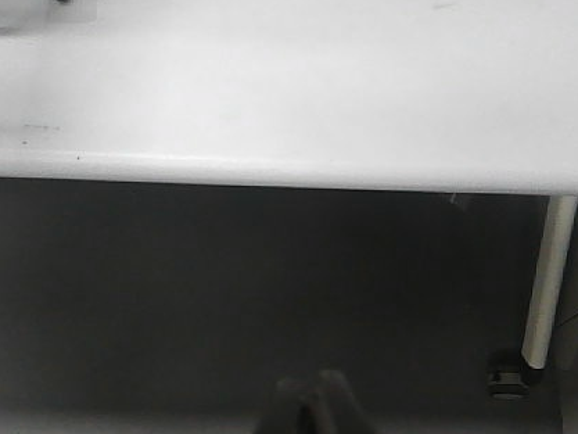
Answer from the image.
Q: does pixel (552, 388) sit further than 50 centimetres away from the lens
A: Yes
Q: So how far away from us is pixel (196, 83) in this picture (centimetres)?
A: Approximately 42.3 centimetres
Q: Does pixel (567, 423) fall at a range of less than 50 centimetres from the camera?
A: No
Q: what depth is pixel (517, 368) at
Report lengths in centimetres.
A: Approximately 108.2 centimetres
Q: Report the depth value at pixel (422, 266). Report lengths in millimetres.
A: Approximately 1141 millimetres
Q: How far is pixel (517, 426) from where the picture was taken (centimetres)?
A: Approximately 104.8 centimetres
